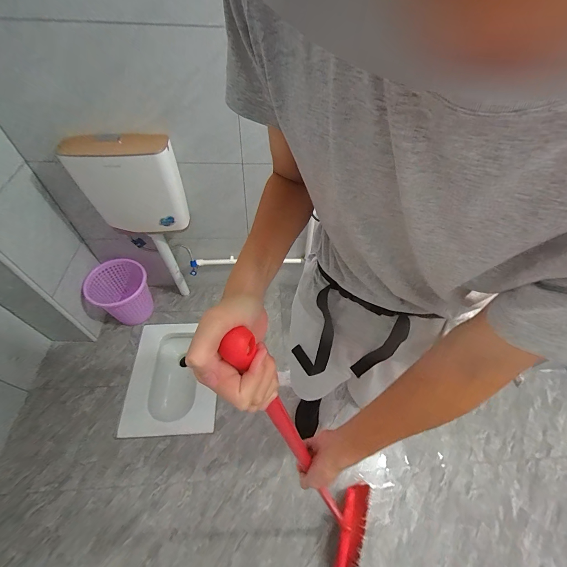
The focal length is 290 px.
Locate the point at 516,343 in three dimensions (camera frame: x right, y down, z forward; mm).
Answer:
(202, 52, 252)

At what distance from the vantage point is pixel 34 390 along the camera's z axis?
1.314 meters

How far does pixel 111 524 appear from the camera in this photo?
1.070m

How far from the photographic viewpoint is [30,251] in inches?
41.67

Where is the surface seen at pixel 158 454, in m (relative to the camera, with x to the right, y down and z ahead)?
(-0.521, 0.711, 1.205)

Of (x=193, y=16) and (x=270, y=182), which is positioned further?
(x=193, y=16)

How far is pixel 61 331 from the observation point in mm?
1384

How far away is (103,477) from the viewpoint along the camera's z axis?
3.777ft

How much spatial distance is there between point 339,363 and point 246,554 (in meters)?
0.930

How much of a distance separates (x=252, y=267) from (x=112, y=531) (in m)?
1.326

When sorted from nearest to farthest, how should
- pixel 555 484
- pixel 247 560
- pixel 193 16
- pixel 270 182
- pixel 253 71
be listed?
pixel 253 71 < pixel 270 182 < pixel 193 16 < pixel 247 560 < pixel 555 484

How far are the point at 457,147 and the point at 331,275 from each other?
28.8 cm

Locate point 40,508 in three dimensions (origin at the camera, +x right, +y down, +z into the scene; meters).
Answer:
(-0.900, 0.835, 1.075)

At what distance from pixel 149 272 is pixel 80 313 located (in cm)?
36.8

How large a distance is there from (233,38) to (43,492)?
157.3 cm

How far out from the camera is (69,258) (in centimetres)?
125.9

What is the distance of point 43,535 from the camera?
103.4cm

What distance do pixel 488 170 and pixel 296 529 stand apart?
136.4 centimetres

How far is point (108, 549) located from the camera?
3.381 feet

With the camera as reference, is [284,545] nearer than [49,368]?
Yes

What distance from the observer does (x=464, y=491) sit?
1178 mm

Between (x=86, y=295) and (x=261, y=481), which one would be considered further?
(x=86, y=295)

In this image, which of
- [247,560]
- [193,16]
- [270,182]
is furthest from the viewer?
[247,560]
